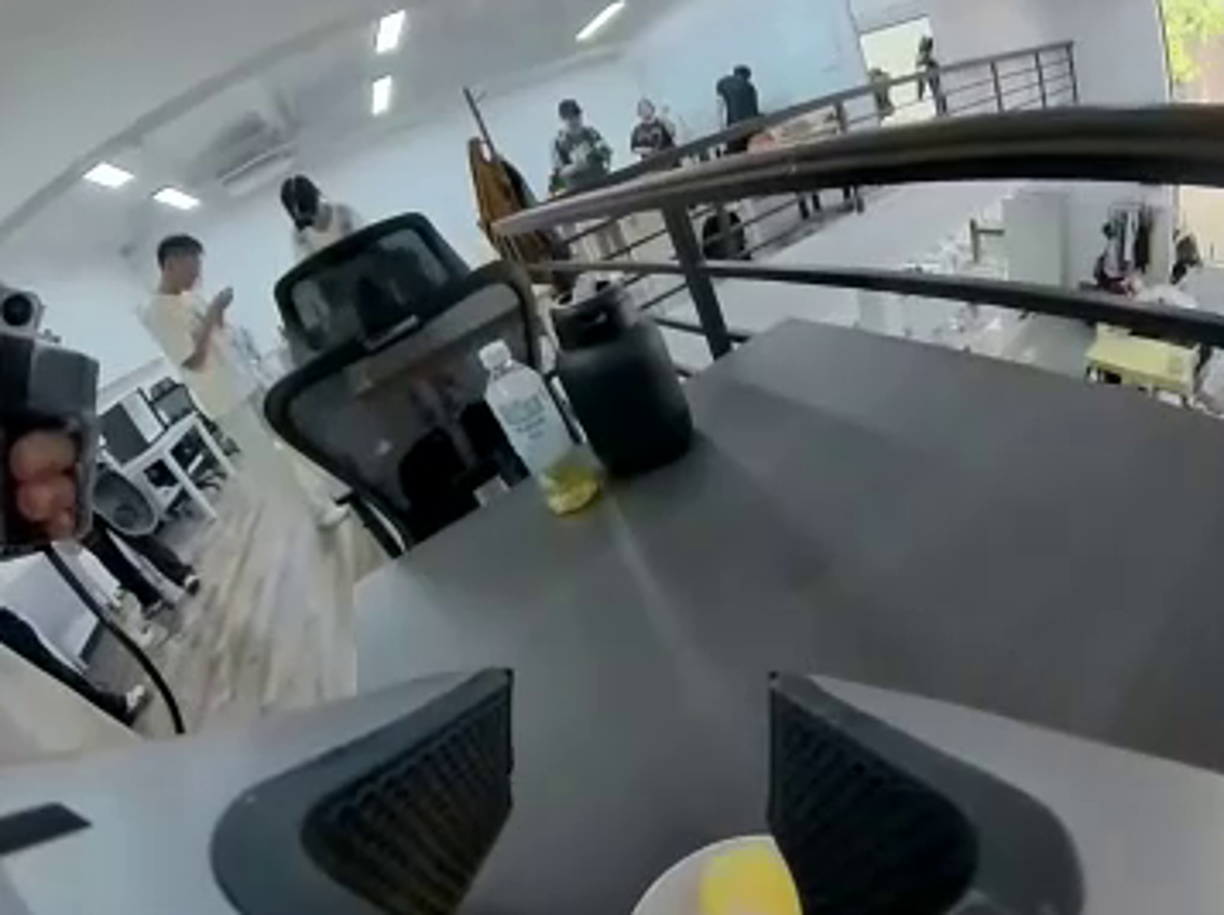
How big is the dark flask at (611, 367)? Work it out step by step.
Real span ≈ 20.6 cm
Edge pixels: (578, 300), (661, 465)
Span in the image = √((661 − 578)² + (465 − 300)²) = 185 px
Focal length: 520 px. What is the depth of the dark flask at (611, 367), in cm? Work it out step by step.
Depth = focal length × real span ÷ span in the image = 520 × 20.6 ÷ 185 = 57.9 cm
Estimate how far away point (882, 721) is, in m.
0.07
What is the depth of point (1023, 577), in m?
0.32
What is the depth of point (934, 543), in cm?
37.2
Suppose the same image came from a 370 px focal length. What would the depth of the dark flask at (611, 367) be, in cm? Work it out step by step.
Depth = focal length × real span ÷ span in the image = 370 × 20.6 ÷ 185 = 41.2 cm
